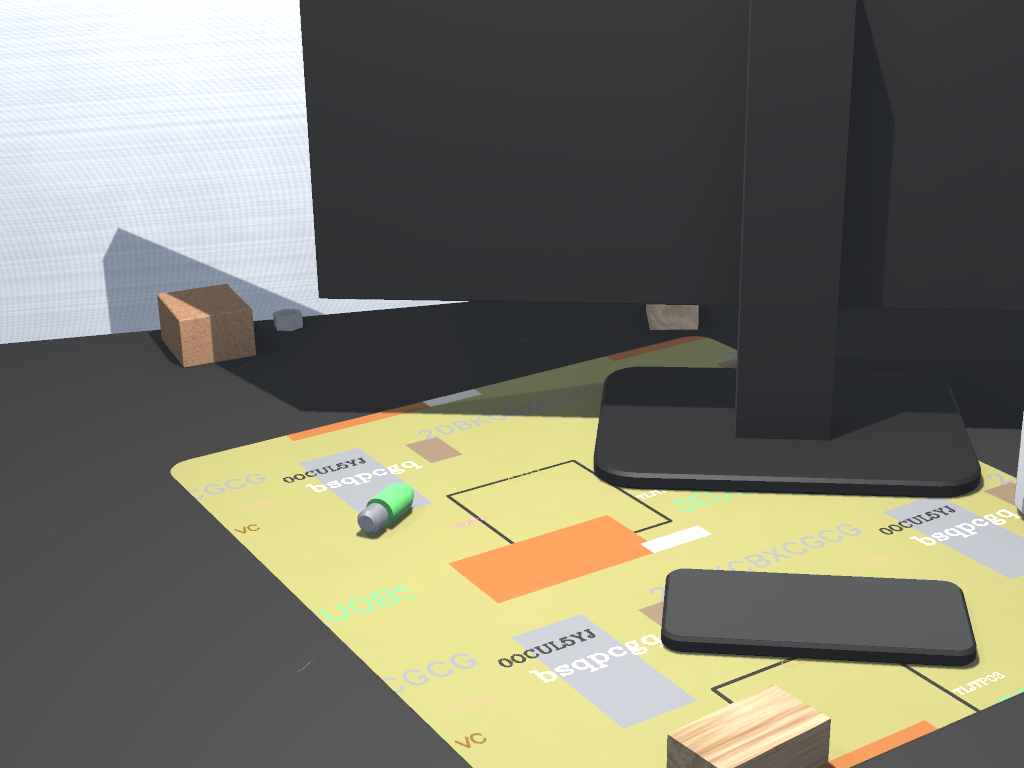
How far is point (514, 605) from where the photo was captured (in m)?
0.805

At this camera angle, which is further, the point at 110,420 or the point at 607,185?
the point at 110,420

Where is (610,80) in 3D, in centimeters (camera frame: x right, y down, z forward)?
(5.6, -17.1, 91.9)

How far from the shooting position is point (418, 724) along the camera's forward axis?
711 mm

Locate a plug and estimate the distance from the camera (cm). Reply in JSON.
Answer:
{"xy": [386, 507], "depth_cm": 88.0}

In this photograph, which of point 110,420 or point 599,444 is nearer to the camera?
point 599,444

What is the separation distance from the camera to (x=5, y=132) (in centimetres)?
118.0

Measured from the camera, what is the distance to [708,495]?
3.004 ft

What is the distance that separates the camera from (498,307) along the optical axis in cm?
122.1

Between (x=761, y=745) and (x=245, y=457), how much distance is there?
0.425m

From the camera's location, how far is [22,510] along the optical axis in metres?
0.915

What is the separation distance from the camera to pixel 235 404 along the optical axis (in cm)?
105.4

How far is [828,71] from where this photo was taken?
0.879 metres

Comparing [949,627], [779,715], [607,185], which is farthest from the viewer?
[607,185]

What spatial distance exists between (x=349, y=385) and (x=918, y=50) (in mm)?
422

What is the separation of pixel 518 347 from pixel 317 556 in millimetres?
326

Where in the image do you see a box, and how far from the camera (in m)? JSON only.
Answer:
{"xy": [206, 325], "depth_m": 1.111}

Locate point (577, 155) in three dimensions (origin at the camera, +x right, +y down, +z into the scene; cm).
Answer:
(3.8, -13.2, 93.7)

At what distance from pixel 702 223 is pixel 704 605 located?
0.257 metres
